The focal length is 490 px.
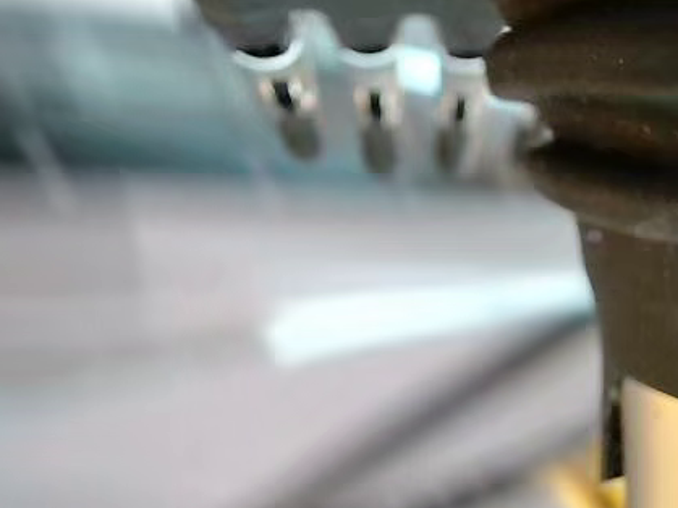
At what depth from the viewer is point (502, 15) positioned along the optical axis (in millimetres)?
65

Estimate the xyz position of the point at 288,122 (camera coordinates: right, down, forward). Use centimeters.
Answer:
(-1.5, -4.2, 15.9)

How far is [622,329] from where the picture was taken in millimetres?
61

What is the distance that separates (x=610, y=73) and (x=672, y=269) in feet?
0.078

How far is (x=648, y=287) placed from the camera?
56mm

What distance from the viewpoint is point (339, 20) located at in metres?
0.106

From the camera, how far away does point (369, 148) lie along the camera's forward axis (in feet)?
0.579

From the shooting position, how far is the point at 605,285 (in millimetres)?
62

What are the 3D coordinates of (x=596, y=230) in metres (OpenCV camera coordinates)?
(0.034, -0.003, 0.060)

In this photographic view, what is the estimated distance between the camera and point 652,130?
1.91 inches

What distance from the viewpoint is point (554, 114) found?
62 millimetres

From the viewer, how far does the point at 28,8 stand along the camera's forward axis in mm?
225

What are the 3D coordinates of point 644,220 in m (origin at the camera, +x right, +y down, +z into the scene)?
(0.034, -0.004, 0.050)

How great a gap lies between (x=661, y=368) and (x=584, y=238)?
19 millimetres

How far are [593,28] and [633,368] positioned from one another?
4.3 cm

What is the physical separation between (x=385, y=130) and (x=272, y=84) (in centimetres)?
3.8
